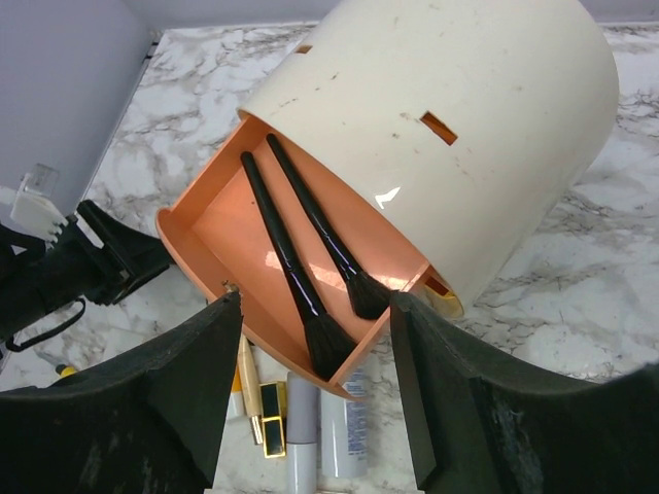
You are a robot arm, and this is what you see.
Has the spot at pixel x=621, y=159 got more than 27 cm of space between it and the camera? Yes
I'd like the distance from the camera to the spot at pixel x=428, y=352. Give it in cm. Depth: 9.5 cm.
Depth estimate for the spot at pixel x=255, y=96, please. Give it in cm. About 27.2 cm.
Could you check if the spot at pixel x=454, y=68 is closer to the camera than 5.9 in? No
